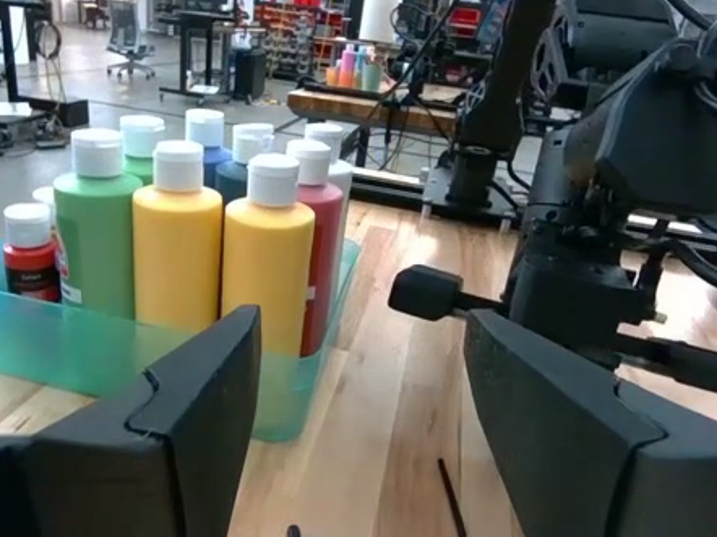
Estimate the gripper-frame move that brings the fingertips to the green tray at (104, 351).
Using the gripper's own axes, the move from the fingertips to the green tray at (104, 351) is 145 millimetres to the left, 115 millimetres down and 189 millimetres forward.
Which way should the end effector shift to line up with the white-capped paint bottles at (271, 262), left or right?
Left, that's it.
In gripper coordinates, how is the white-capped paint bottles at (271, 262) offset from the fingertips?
Move the gripper 35 millimetres to the left, 45 millimetres down and 164 millimetres forward.
